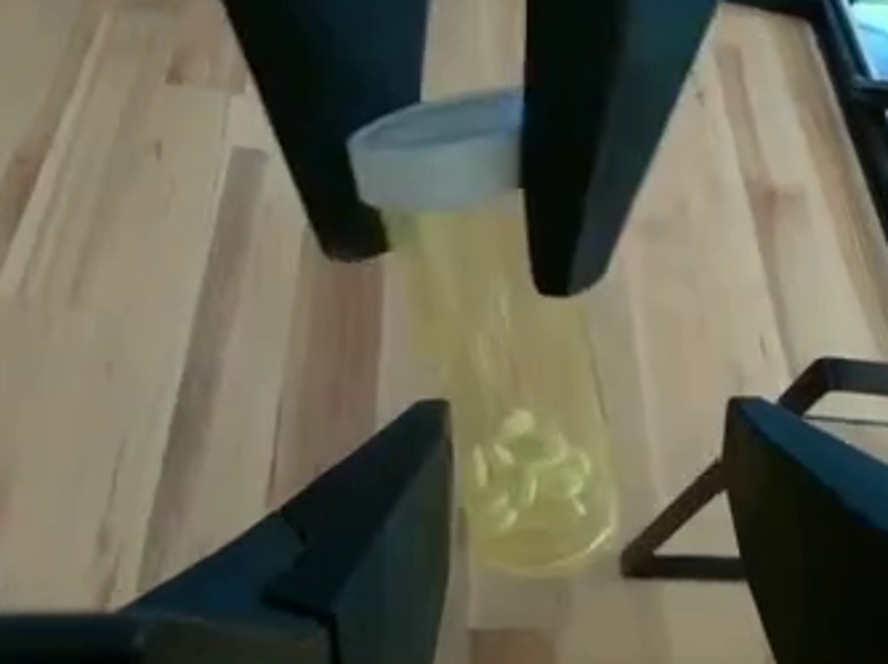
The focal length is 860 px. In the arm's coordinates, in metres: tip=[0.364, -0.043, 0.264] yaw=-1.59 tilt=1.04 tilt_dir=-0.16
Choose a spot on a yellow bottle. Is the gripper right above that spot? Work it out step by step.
Yellow bottle: at (501, 375)
Going straight down, the gripper lands at: (582, 466)
Error right in the image ≈ -0.014 m
Error up in the image ≈ 0.006 m
Image right, in the arm's axes = (cos(yaw), sin(yaw)) = (cos(-1.59), sin(-1.59)) = (-0.019, -1.000)
Image up, in the arm's axes = (-sin(yaw), cos(yaw)) = (1.000, -0.019)
Move = error right × image right + error up × image up = -0.014 × (-0.019, -1.000) + 0.006 × (1.000, -0.019) = (0.006, 0.014) m
Target = tip + move = (0.364, -0.043) + (0.006, 0.014) = (0.370, -0.029) m
Distance to move = √(0.006² + 0.014²) = 0.015 m
Lined up (within 0.02 m)? 0.015 < 0.02, so yes
